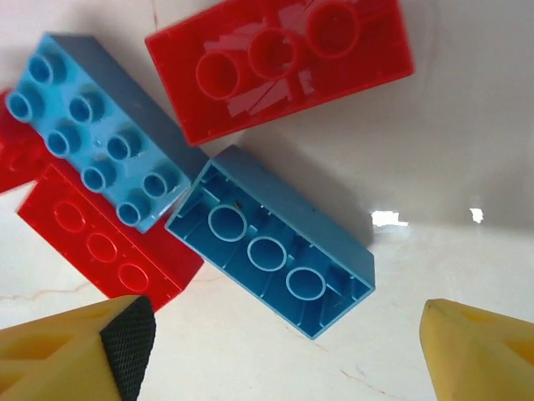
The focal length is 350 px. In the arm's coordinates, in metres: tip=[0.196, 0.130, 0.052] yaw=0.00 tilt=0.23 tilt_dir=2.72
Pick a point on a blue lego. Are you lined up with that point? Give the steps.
Blue lego: pixel (240, 215)
Where the gripper would land: (298, 270)
Offset right in the image: about -0.021 m
Offset up in the image: about 0.015 m
Image right, in the arm's axes = (cos(yaw), sin(yaw)) = (cos(0.00), sin(0.00)) = (1.000, 0.000)
Image up, in the arm's axes = (-sin(yaw), cos(yaw)) = (0.000, 1.000)
Move = offset right * image right + offset up * image up = -0.021 * (1.000, 0.000) + 0.015 * (0.000, 1.000) = (-0.021, 0.015) m
Goal = tip + move = (0.196, 0.130) + (-0.021, 0.015) = (0.175, 0.145) m
Distance to move = sqrt((-0.021)^2 + 0.015^2) = 0.026 m
Lined up (within 0.02 m)? 0.026 >= 0.02, so no
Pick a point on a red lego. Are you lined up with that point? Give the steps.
Red lego: pixel (297, 43)
Where the gripper would land: (298, 270)
Offset right in the image: about -0.002 m
Offset up in the image: about 0.068 m
Image right, in the arm's axes = (cos(yaw), sin(yaw)) = (cos(0.00), sin(0.00)) = (1.000, 0.000)
Image up, in the arm's axes = (-sin(yaw), cos(yaw)) = (0.000, 1.000)
Move = offset right * image right + offset up * image up = -0.002 * (1.000, 0.000) + 0.068 * (0.000, 1.000) = (-0.002, 0.068) m
Goal = tip + move = (0.196, 0.130) + (-0.002, 0.068) = (0.194, 0.198) m
Distance to move = sqrt((-0.002)^2 + 0.068^2) = 0.068 m
Lined up (within 0.02 m)? 0.068 >= 0.02, so no
